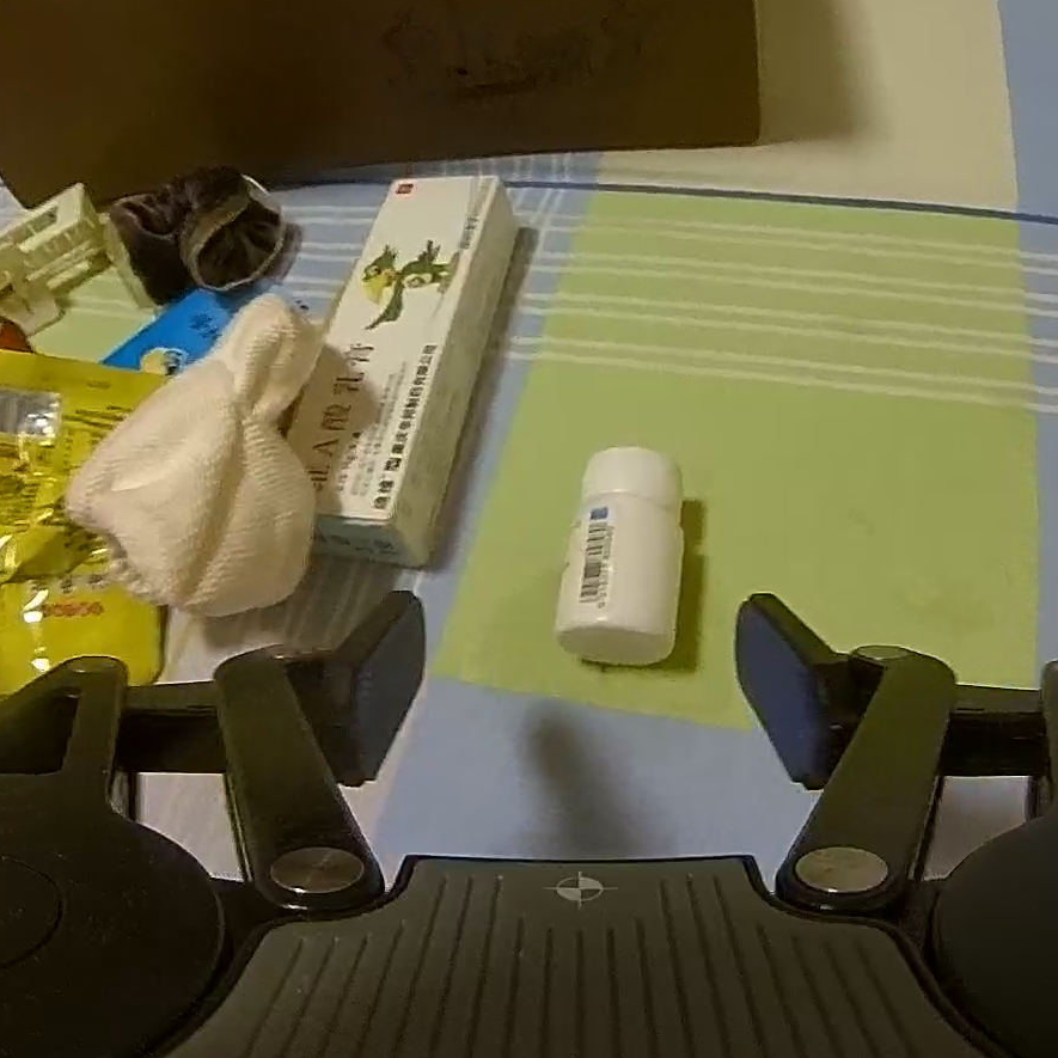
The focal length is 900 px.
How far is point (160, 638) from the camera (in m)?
0.233
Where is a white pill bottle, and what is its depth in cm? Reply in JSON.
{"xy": [621, 558], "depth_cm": 19.9}
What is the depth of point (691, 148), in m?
0.309
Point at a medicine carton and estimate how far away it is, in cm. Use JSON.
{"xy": [420, 361], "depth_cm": 24.3}
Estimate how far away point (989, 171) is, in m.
0.281
